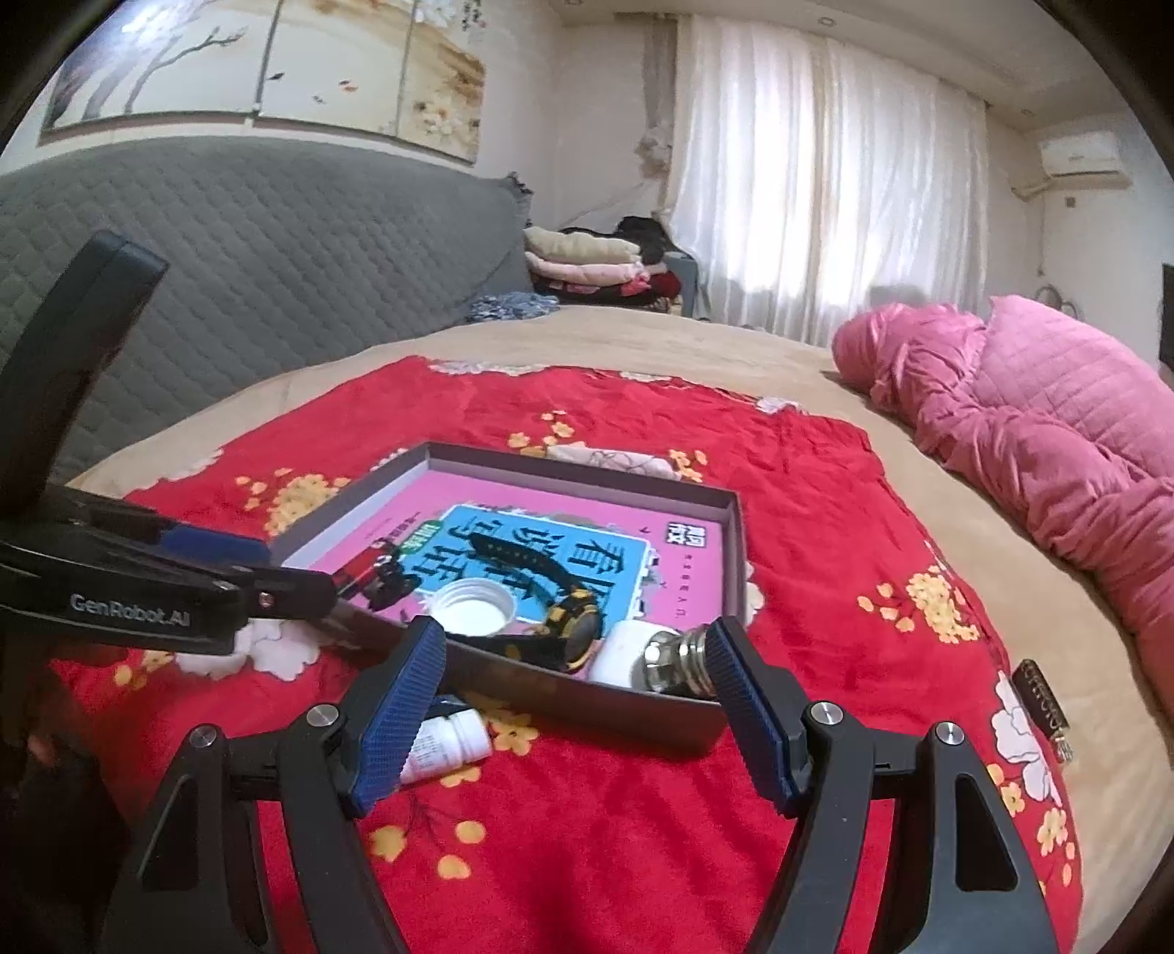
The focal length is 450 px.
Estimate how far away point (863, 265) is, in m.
2.06
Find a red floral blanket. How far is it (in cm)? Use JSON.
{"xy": [588, 846], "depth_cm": 15.1}
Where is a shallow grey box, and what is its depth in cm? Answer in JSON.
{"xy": [682, 723], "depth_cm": 18.8}
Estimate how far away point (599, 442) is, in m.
0.51
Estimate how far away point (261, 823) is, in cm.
12.8
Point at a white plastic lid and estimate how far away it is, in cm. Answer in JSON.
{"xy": [470, 607], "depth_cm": 26.0}
